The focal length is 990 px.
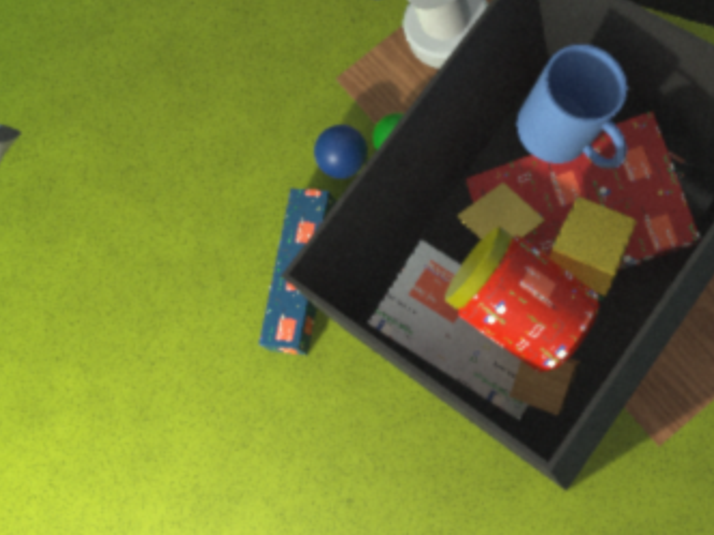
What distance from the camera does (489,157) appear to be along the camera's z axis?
3.720ft

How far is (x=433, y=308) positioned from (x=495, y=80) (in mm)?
263

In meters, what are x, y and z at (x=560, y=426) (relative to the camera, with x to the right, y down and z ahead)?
(0.212, 0.166, 1.028)

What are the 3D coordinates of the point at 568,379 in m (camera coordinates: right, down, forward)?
(0.196, 0.104, 0.909)

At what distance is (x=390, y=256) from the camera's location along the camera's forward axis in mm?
1094

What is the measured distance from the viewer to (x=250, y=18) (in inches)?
50.31

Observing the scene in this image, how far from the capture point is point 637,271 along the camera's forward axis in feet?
3.451

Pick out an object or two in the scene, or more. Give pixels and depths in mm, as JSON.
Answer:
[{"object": "jar", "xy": [523, 299], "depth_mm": 841}, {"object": "cube", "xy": [545, 385], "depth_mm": 916}, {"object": "mug", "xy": [581, 95], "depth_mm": 991}]

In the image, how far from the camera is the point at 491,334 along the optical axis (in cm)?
87.0

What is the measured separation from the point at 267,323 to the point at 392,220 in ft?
0.617

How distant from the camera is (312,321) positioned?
1.130 metres

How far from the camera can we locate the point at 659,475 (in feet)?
3.255

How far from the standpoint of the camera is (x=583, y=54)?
922 mm
